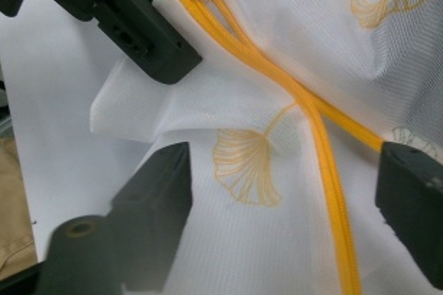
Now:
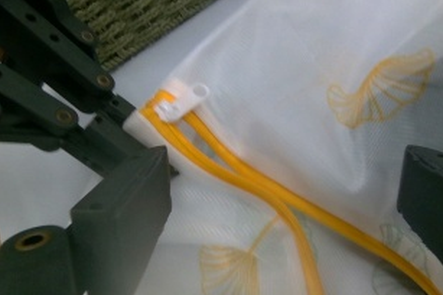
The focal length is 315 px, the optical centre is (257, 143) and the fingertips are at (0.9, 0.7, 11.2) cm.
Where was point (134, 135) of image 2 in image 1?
[163, 12]
